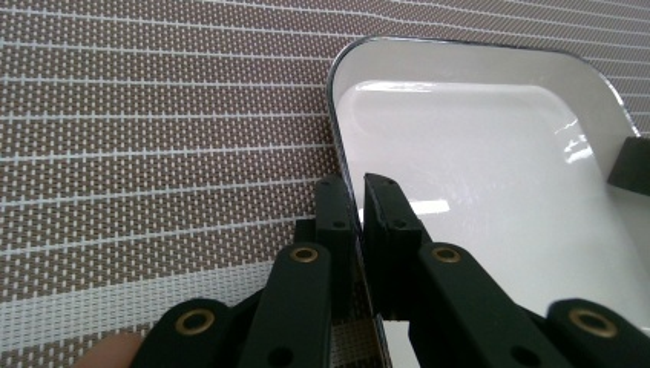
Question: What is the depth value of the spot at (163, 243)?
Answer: ~10 cm.

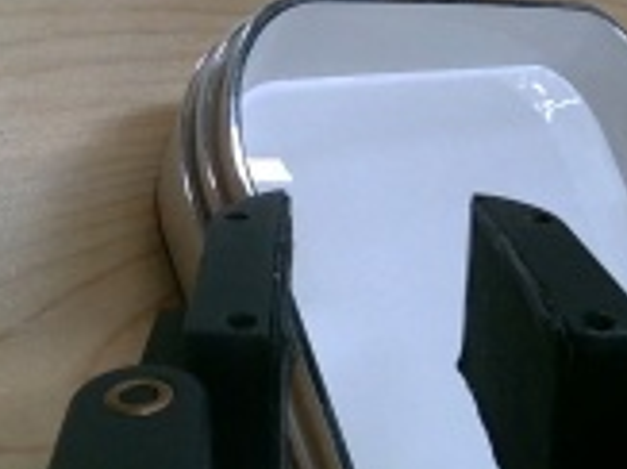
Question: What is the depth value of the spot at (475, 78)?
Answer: ~21 cm.

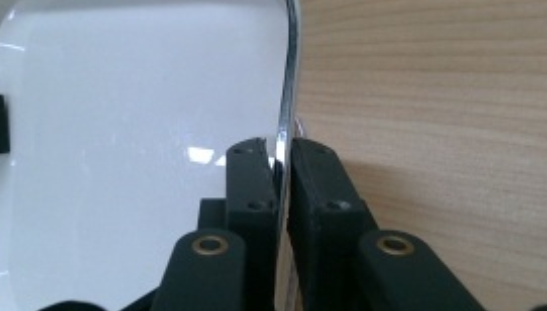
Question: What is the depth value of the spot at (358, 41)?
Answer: ~18 cm.

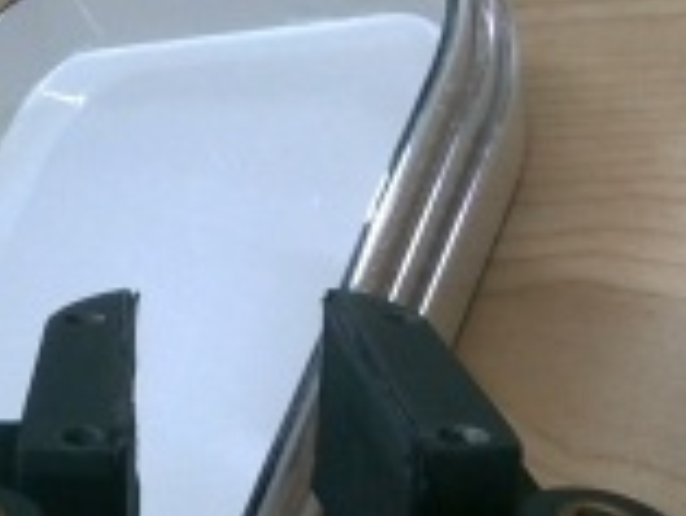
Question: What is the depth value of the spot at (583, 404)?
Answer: ~13 cm.

